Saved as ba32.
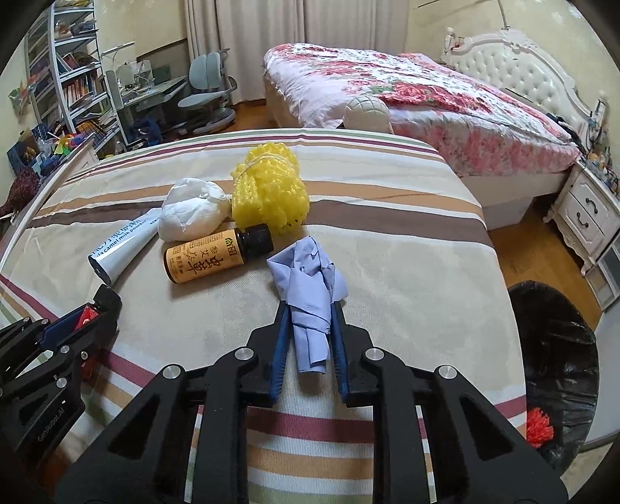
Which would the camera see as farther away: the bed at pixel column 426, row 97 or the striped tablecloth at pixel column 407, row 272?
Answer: The bed
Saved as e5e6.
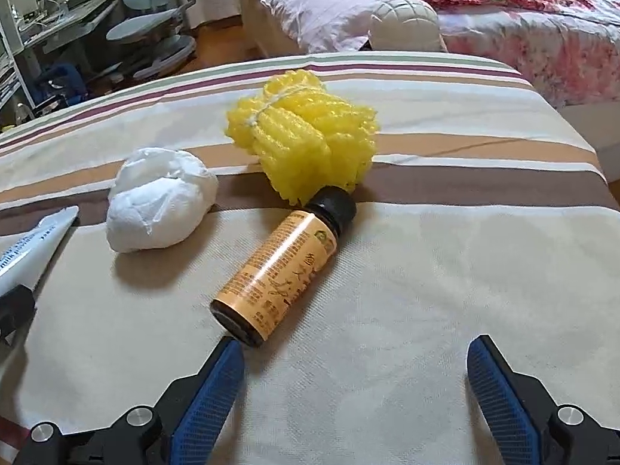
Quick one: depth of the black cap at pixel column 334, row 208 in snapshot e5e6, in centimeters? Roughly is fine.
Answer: About 15 cm
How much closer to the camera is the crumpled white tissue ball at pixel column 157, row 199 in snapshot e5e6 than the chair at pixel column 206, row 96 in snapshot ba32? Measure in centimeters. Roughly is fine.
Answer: 152 cm
